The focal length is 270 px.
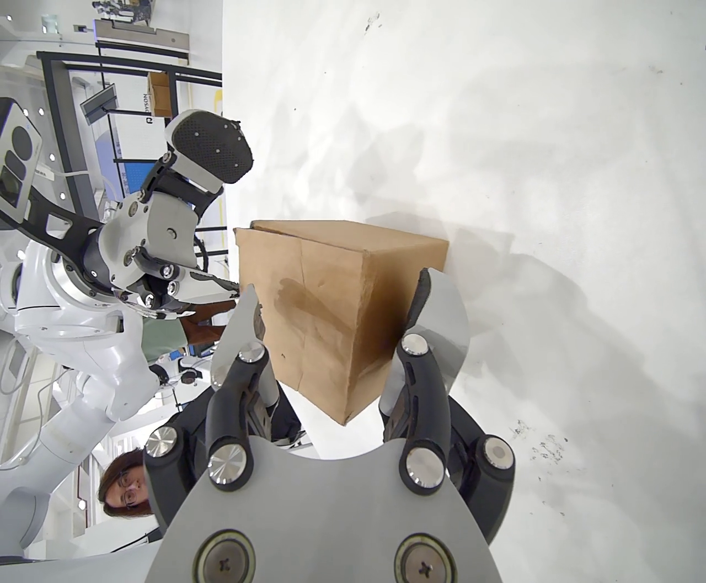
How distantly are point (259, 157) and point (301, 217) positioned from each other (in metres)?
0.14

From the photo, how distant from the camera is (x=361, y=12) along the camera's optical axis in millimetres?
166

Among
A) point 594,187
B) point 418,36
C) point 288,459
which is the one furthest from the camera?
point 418,36

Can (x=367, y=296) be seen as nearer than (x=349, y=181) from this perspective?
Yes

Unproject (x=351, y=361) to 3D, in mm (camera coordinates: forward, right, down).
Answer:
(115, 5, 34)

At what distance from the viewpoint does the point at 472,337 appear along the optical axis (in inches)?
5.75

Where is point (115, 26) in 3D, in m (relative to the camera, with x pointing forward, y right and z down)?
(2.396, -2.276, -2.642)

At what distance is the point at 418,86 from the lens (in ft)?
0.47

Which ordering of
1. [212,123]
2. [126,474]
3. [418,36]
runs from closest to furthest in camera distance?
[418,36], [212,123], [126,474]

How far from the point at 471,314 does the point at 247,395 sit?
0.402 ft

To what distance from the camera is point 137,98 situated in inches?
110.65

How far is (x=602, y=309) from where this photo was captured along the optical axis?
0.10m

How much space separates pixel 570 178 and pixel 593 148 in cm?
1.3

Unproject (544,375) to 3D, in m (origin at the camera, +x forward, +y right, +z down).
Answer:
(0.118, 0.098, 0.044)

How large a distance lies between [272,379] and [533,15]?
0.18m

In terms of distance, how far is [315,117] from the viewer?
0.23 metres

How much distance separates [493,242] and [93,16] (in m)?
5.53

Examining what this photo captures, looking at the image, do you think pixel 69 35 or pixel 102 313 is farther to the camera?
pixel 69 35

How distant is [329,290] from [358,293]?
0.053 feet

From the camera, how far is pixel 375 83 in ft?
0.56

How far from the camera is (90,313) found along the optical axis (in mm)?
232

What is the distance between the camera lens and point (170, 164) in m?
0.18

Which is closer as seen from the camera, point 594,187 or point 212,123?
point 594,187
